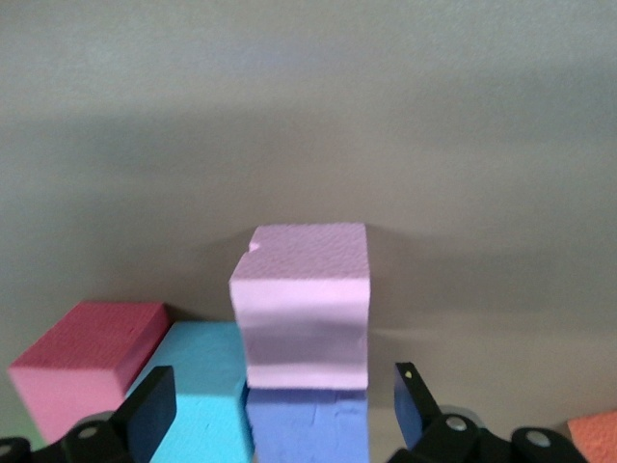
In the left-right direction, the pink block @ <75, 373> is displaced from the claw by 11.0 cm left.
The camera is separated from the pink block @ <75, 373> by 19.0 cm.
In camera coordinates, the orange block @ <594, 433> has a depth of 24.1 cm.
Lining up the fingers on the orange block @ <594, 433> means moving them 19.6 cm right and 7.9 cm down.
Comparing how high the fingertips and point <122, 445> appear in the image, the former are higher.
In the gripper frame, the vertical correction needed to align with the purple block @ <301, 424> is 4.2 cm down.
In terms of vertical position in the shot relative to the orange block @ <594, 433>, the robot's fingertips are further up.
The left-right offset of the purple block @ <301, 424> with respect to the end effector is 0.6 cm right.
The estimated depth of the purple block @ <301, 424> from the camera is 19.1 cm.
